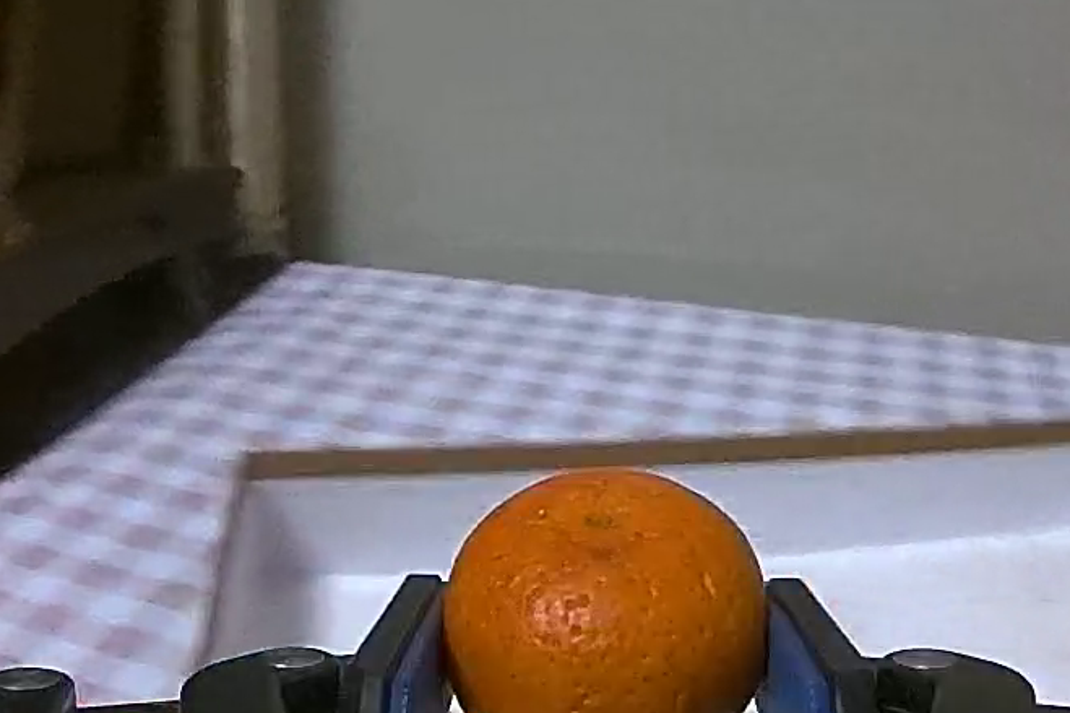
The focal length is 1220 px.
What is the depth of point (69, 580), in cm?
36.9
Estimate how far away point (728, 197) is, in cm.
69.4
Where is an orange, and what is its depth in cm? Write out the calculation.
Pixel: (603, 601)
Edge pixels: (444, 627), (765, 627)
Apparent size = 765 − 444 = 321 px
True size ≈ 3.7 cm
Distance from the camera = focal length × true size ÷ apparent size = 1220 × 3.7 ÷ 321 = 14.1 cm
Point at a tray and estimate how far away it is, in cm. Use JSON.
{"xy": [1044, 551], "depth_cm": 41.2}
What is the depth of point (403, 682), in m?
0.114
